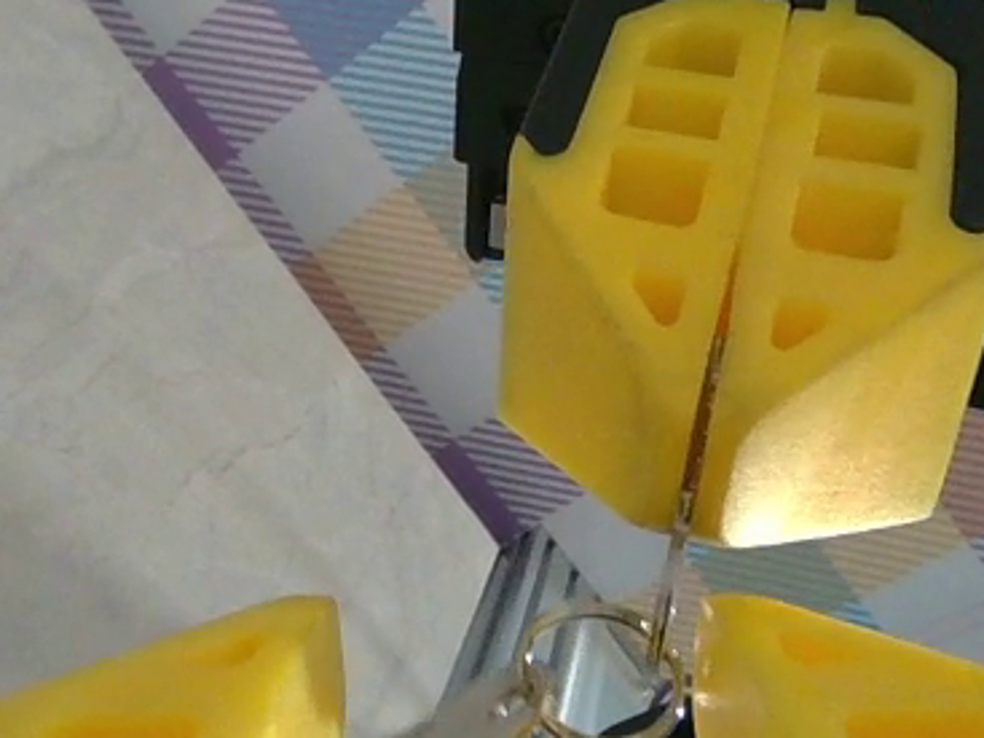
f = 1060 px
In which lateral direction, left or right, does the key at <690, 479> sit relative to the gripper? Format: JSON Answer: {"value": "right"}
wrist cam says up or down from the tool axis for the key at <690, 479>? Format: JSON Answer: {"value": "up"}
